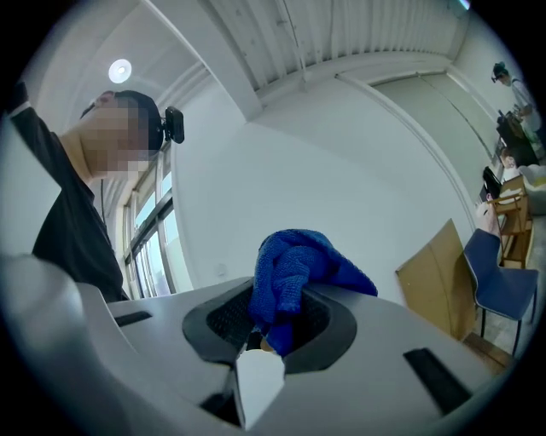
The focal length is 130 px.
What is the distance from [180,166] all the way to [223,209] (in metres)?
0.980

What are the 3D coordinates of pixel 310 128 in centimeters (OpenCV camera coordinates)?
(29.5, -68.7, 87.1)

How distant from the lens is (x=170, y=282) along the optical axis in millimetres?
1447

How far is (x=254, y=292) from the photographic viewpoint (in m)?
0.080

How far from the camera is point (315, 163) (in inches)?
32.10

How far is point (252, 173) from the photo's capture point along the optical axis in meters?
0.952

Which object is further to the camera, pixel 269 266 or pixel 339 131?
pixel 339 131

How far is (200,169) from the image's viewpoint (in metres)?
1.169

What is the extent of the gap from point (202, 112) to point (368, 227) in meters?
2.379

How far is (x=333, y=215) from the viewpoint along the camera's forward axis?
729 millimetres

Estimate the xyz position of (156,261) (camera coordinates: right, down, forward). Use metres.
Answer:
(-1.971, 0.766, 1.665)

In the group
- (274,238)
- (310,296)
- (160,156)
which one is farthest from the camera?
(160,156)

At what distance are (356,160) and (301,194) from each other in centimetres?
44.5

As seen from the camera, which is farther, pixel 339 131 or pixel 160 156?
pixel 160 156

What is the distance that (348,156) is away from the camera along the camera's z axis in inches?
29.70

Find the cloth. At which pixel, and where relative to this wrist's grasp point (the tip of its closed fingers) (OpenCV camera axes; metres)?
(293, 271), offset (0.021, -0.015, -0.023)

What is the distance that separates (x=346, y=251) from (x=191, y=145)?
1928 mm

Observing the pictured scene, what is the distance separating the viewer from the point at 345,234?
0.691 meters
